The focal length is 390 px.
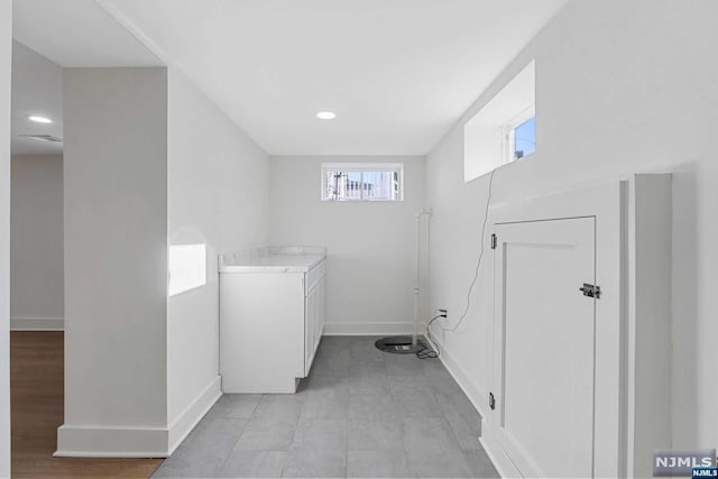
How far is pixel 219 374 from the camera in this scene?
2990 mm

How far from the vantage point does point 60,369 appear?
348 centimetres

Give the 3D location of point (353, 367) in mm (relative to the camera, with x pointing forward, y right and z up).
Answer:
(3553, -45, -1150)

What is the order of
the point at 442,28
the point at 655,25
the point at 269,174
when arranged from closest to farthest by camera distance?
the point at 655,25 → the point at 442,28 → the point at 269,174

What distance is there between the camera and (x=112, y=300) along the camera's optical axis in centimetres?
214

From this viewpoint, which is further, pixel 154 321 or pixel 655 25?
pixel 154 321

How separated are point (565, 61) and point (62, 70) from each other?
8.96ft

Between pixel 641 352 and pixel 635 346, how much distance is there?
0.8 inches

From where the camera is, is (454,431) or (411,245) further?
(411,245)

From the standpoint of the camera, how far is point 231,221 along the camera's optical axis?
10.8 feet

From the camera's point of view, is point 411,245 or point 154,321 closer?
point 154,321

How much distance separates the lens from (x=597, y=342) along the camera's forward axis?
1.20 meters

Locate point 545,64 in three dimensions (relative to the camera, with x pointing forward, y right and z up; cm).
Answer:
(178, 84, 79)

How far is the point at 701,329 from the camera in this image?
0.98 m

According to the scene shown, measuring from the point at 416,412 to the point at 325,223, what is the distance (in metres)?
2.63

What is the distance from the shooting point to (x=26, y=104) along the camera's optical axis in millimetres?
2979

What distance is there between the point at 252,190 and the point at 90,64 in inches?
77.8

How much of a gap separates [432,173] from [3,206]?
3751 mm

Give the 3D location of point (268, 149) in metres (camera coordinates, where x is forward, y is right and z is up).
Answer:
(4.43, -1.01, 1.01)

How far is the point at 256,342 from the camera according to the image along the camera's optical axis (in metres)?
3.01

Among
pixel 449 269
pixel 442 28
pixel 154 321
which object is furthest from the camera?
pixel 449 269

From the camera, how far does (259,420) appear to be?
8.36ft

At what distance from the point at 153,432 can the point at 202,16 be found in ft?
6.89
